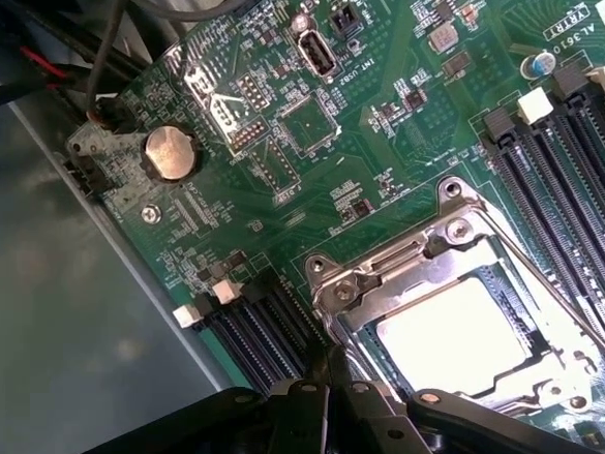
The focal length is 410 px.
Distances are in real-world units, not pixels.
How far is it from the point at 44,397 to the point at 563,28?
0.24 meters

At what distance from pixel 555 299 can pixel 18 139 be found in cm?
20.4

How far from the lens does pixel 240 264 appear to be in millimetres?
164

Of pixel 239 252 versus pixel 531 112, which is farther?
pixel 239 252

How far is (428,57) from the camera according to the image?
0.13m

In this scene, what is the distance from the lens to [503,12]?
0.412 ft

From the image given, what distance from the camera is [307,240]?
0.512ft

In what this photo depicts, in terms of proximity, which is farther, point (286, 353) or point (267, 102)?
point (286, 353)

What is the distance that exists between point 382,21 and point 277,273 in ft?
0.32

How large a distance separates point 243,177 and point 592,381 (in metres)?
0.15

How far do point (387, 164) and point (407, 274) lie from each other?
0.129ft

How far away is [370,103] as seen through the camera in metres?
0.14

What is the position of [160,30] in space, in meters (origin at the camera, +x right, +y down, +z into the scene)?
(-0.057, -0.079, 0.162)

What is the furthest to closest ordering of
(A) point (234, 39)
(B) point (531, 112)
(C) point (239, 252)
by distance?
(C) point (239, 252) > (A) point (234, 39) > (B) point (531, 112)

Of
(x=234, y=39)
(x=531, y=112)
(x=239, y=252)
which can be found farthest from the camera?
(x=239, y=252)

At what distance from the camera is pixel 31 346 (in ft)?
0.55

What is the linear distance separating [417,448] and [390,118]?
10.1 cm

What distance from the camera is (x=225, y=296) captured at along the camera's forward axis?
14.7 cm

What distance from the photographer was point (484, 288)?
141mm

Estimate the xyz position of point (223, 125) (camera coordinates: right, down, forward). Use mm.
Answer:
(-29, -37, 150)

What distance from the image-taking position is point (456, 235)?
0.457ft

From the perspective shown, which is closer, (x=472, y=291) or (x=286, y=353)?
(x=472, y=291)

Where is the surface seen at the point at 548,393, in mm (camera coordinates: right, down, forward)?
(90, 61, 149)
